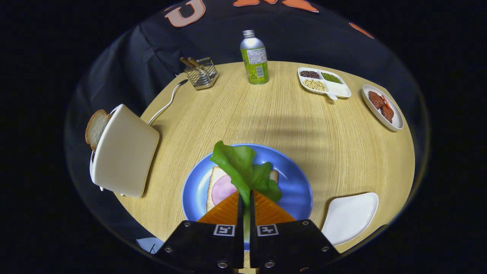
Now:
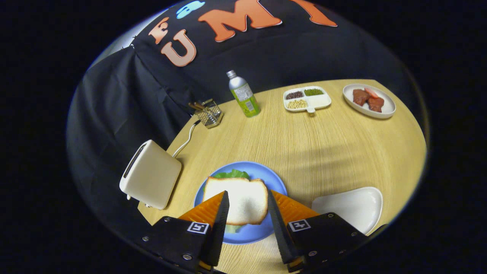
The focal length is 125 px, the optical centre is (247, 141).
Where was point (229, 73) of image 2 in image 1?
[247, 32]
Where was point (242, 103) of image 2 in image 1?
[252, 67]
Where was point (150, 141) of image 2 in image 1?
[121, 106]
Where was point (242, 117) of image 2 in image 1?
[243, 82]
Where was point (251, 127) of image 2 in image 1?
[257, 97]
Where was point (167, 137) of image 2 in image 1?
[146, 99]
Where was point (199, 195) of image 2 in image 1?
[187, 184]
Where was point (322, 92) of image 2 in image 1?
[340, 81]
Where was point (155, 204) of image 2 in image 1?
[130, 192]
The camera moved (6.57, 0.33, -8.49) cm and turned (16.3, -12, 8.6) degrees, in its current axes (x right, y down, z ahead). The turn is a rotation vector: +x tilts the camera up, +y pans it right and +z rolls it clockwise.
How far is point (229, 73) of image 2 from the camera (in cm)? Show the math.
Same point in image 1: (247, 32)
Lens distortion: too large to triangulate
Depth ≈ 33.9 cm
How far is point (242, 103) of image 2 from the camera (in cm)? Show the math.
Same point in image 1: (252, 67)
Lens distortion: too large to triangulate
Depth ≈ 40.7 cm
